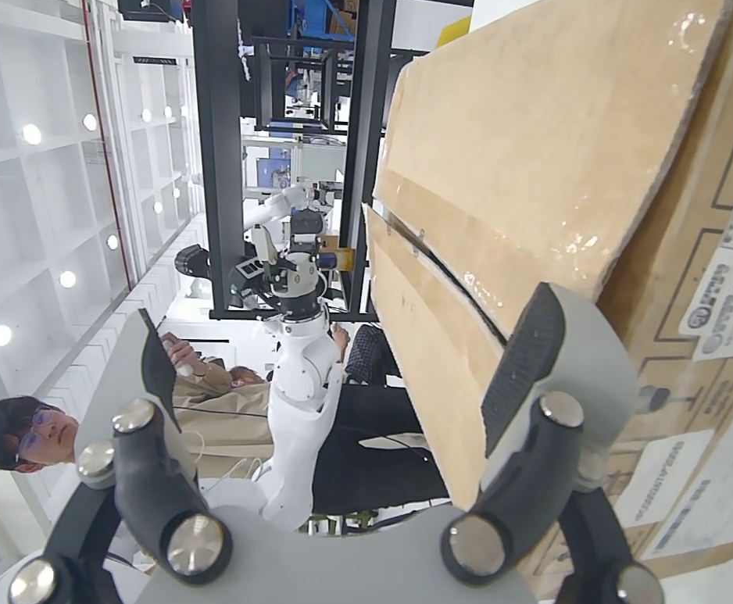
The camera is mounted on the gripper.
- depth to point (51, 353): 407.8 centimetres
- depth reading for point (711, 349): 11.4 centimetres
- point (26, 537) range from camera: 299.4 centimetres
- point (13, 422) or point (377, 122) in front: point (377, 122)
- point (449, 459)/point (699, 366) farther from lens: point (449, 459)
